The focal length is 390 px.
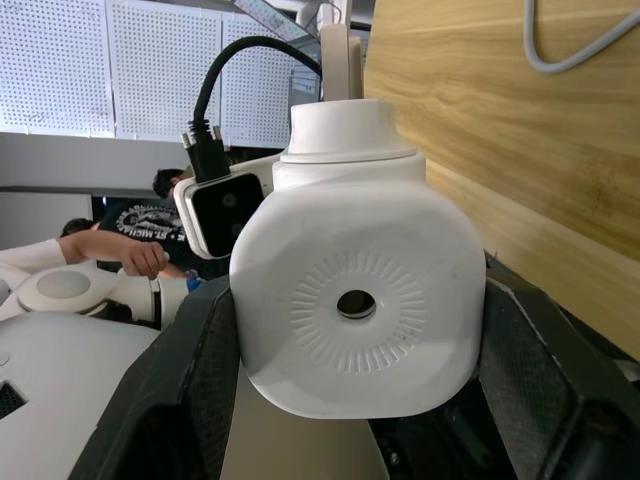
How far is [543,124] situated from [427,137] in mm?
176

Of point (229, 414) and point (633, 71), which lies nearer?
point (229, 414)

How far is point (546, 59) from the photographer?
316 millimetres

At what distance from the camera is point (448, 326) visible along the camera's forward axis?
0.086m

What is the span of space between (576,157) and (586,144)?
0.037 feet

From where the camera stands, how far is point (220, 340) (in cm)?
7.8

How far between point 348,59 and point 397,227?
43 millimetres

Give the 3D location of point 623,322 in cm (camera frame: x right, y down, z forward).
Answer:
(20.0, 5.6, 25.4)

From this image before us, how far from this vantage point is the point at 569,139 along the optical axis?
0.299 m

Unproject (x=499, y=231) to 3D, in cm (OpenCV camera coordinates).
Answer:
(16.9, -0.5, 36.5)

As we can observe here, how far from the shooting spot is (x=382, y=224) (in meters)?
0.080

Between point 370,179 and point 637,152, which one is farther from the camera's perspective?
point 637,152

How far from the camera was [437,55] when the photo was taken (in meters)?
0.468

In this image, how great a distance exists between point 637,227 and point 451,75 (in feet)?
0.876

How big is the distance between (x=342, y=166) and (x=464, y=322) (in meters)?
0.044

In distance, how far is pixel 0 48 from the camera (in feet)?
4.547

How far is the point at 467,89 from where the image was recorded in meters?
0.413

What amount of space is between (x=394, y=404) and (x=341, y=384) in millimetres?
14

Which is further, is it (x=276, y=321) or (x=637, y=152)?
(x=637, y=152)

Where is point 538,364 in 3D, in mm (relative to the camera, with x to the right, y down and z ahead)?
(36, 21, 64)

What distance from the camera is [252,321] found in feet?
0.290
